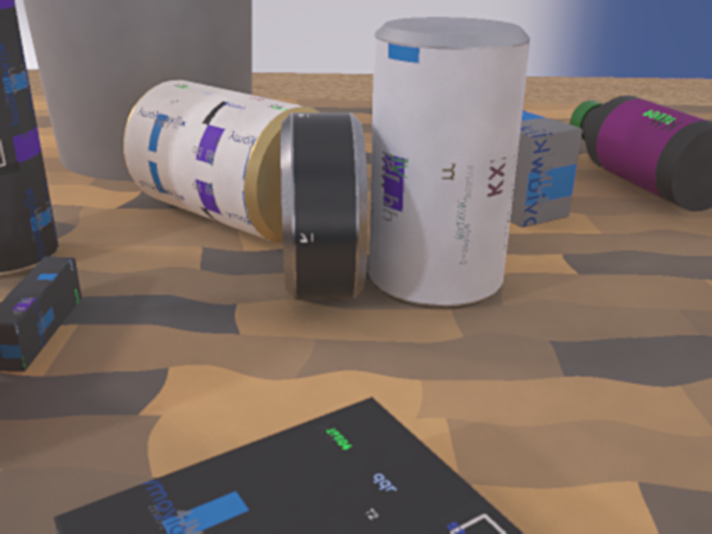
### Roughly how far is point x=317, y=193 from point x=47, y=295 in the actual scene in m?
0.121

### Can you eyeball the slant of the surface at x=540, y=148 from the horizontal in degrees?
90

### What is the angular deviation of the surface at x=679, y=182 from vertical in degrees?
0

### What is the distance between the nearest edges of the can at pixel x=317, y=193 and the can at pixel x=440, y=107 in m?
0.005

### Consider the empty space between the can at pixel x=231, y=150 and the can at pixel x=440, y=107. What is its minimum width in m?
0.050

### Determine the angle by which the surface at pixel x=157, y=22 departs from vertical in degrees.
3

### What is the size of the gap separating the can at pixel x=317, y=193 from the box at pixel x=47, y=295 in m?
0.095

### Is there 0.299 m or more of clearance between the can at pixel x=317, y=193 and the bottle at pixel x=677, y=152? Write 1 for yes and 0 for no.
0

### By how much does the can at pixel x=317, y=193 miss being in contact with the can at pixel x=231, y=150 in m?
0.007

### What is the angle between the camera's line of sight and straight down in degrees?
64

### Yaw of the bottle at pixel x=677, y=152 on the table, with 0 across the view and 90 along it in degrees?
72

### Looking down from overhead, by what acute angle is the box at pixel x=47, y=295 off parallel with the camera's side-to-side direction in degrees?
89

